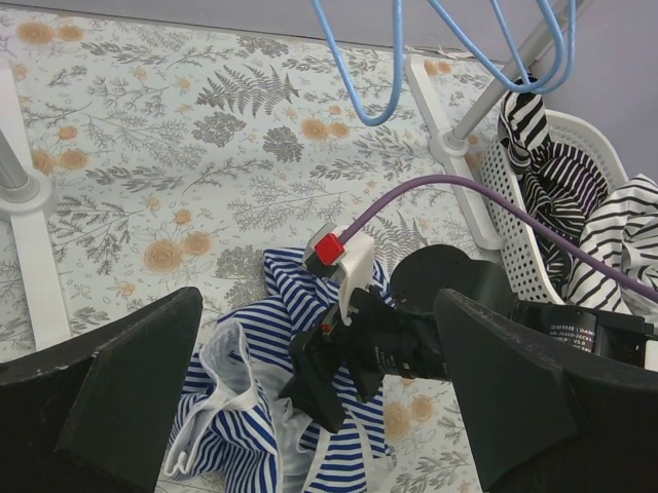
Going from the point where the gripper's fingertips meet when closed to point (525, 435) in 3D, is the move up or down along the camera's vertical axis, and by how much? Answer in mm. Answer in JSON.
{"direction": "down", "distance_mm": 22}

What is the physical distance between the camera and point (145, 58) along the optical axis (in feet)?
1.835

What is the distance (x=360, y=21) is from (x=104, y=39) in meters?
0.404

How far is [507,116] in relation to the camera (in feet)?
1.944

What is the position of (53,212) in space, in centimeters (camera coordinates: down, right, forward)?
(-4.2, -29.6, 44.2)

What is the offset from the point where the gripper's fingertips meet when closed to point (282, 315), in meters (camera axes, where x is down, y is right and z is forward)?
(0.054, -0.041, 0.295)

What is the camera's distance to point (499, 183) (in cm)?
59.5

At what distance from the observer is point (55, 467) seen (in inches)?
2.84

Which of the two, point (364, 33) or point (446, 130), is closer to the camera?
point (446, 130)

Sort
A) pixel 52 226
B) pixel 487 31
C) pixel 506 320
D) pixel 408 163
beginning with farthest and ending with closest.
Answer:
pixel 487 31, pixel 408 163, pixel 52 226, pixel 506 320

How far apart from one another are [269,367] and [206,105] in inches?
14.46

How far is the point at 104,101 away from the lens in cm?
51.4

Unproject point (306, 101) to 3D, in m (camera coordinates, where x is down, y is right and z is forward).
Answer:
(-0.229, -0.022, 0.616)

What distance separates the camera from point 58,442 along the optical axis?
7.1 cm

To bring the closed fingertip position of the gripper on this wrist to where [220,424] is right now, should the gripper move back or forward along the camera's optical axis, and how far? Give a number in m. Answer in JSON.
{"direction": "forward", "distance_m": 0.172}

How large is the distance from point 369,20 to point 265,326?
0.559 m

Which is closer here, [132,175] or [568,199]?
[132,175]

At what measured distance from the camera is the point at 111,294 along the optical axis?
0.427 metres

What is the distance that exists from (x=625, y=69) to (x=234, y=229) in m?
0.737

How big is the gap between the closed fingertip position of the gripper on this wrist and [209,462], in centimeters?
28.8

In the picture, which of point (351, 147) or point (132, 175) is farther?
point (351, 147)

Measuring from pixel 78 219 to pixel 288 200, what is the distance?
0.811 feet

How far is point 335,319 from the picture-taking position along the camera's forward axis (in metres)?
0.333

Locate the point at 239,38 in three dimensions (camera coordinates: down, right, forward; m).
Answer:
(-0.332, -0.128, 0.627)

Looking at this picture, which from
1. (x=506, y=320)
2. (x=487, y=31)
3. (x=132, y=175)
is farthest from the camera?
(x=487, y=31)

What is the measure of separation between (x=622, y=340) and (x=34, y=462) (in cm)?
29.9

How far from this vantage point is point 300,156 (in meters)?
0.572
